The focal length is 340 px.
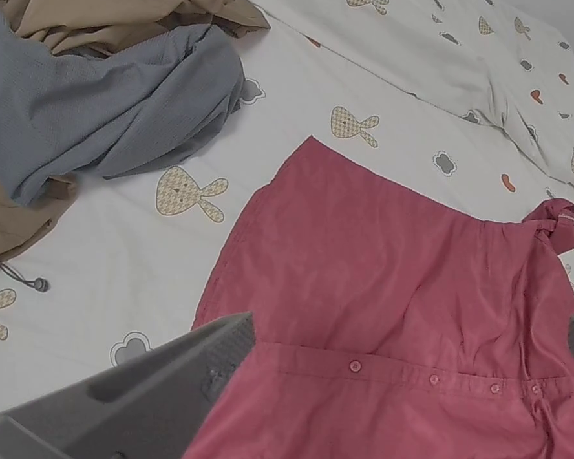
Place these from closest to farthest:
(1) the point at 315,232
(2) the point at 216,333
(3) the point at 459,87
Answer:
1. (2) the point at 216,333
2. (1) the point at 315,232
3. (3) the point at 459,87

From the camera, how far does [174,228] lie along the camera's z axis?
1.231ft

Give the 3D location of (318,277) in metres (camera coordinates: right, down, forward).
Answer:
(0.034, 0.053, 0.380)

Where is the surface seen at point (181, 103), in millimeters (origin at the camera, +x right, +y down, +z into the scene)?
(-114, -123, 339)

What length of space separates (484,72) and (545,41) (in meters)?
0.54

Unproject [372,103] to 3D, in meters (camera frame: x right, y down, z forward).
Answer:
(0.132, -0.205, 0.510)

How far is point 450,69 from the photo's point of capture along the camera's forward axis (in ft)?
1.69

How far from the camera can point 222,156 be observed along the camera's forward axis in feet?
1.37

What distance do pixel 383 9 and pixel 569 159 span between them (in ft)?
1.66

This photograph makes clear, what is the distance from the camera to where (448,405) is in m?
0.36

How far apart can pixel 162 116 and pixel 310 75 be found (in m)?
0.27

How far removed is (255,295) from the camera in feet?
1.19

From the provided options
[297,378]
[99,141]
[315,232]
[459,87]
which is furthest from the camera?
[459,87]

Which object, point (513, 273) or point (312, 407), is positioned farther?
point (513, 273)

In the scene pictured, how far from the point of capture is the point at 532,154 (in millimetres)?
549

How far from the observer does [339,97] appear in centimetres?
49.7

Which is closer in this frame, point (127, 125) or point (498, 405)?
point (127, 125)

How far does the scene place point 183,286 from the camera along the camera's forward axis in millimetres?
358

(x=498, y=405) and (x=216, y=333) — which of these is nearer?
(x=216, y=333)

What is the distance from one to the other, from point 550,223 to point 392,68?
0.39m

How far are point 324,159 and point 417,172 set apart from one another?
6.16 inches

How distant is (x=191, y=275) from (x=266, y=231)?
0.09 meters

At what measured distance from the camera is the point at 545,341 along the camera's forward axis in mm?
393
